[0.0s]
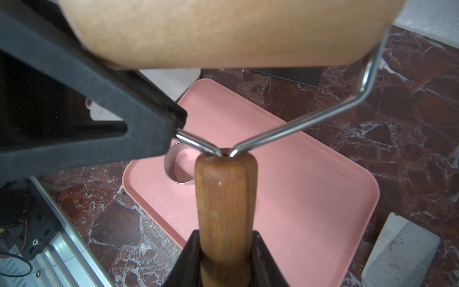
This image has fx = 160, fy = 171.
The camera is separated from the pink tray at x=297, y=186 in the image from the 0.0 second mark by 27.5 centimetres.
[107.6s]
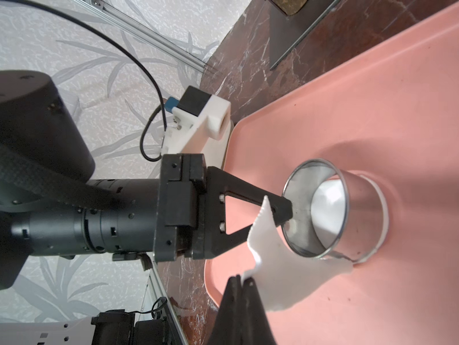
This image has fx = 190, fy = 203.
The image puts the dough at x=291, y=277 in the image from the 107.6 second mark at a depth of 10.4 centimetres.
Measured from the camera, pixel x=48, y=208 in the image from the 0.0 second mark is 31.9 centimetres away.
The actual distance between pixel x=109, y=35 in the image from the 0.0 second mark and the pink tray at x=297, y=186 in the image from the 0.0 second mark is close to 29.5 centimetres.
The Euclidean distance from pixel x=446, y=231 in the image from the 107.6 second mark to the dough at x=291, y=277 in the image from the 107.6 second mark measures 9.3 centimetres.
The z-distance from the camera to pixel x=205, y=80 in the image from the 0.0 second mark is 35.0 centimetres.
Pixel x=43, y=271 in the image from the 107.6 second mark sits 56.4 centimetres from the camera.
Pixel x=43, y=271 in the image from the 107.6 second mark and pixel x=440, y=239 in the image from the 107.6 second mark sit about 81.5 centimetres from each other.
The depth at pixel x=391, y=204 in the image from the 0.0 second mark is 25.5 centimetres.
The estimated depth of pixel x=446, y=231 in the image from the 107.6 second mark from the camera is 10.3 centimetres.
